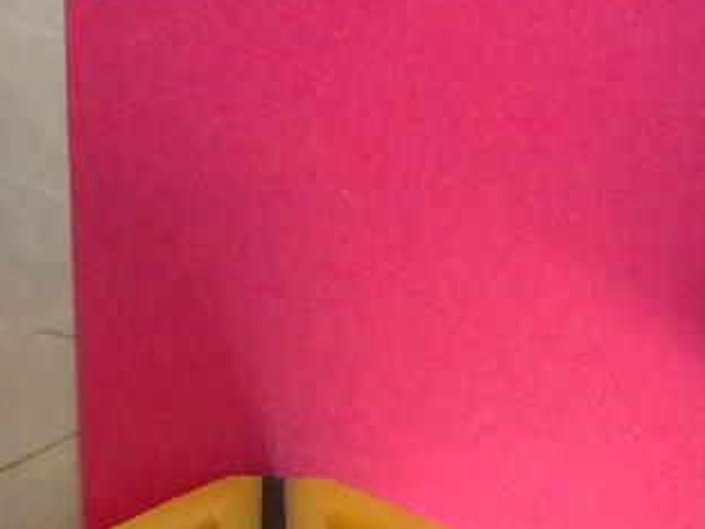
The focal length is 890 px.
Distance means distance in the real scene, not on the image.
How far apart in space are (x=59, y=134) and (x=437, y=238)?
4.5cm

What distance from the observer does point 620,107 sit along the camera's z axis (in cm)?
11.4

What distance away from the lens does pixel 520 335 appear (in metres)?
0.113

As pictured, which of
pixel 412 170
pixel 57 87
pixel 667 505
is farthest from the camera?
pixel 667 505

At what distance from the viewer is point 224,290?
8.6cm

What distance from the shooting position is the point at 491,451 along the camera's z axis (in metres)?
0.115

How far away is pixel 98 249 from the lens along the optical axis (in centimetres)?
7.7

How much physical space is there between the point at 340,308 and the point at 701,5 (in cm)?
6.6

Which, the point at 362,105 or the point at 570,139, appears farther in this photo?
the point at 570,139

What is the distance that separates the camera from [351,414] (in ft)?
0.327

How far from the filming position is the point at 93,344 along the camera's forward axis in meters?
0.080

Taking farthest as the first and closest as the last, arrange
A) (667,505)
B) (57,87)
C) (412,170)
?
(667,505) > (412,170) > (57,87)

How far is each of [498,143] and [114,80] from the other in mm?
47

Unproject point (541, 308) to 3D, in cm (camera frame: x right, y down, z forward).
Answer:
(2.3, 0.5, 11.4)

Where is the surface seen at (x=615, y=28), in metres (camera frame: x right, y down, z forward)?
(0.032, -0.029, 0.110)

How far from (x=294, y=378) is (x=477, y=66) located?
39 mm

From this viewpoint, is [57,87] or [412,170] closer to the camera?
[57,87]

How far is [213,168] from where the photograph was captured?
81 millimetres

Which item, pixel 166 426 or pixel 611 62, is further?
pixel 611 62

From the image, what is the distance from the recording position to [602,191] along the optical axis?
4.56 inches

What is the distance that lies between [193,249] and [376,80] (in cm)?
2.5

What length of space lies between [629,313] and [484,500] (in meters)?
0.033

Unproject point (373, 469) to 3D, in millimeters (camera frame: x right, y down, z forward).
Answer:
(2, 23, 104)
